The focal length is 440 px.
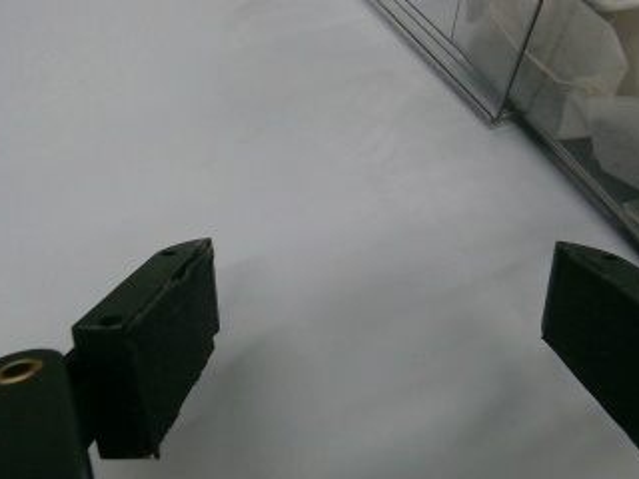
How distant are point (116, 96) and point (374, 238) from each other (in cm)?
11.7

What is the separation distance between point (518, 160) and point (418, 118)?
38 millimetres

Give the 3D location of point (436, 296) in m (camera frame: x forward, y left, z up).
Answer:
(0.119, -0.032, -0.016)

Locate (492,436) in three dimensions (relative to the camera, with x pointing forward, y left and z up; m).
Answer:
(0.099, -0.040, -0.046)

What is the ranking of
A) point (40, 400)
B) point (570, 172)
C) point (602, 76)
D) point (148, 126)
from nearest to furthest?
point (40, 400), point (602, 76), point (570, 172), point (148, 126)

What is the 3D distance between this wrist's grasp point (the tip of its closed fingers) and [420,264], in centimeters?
1.9

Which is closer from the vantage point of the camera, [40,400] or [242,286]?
[40,400]

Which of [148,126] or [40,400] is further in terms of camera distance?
[148,126]

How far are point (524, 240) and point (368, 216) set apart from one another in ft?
0.15

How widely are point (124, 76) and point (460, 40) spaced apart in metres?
0.14

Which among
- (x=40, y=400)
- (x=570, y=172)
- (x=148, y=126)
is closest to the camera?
(x=40, y=400)

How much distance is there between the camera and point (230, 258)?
5.08 inches

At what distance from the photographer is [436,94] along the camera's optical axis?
0.16 metres

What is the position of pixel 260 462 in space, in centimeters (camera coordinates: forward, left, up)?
(9.9, 1.3, -5.1)

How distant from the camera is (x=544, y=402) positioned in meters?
0.10

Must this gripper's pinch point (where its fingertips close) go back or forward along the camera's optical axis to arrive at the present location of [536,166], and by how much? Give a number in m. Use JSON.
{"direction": "forward", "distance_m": 0.030}

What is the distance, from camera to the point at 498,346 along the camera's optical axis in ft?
0.36

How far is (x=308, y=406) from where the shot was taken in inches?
4.14

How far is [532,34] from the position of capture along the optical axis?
12.9cm

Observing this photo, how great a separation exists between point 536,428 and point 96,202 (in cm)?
14.2

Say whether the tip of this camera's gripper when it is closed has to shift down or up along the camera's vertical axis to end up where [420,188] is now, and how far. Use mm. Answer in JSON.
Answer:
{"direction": "up", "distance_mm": 24}

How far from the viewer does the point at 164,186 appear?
0.14 m

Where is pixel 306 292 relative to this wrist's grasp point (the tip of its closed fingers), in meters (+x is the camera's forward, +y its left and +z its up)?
(0.009, 0.018, -0.007)

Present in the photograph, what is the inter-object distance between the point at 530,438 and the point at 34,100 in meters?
0.20

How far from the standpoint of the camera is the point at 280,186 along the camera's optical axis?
0.469ft

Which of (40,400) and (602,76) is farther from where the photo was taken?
(602,76)

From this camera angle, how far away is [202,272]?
85 millimetres
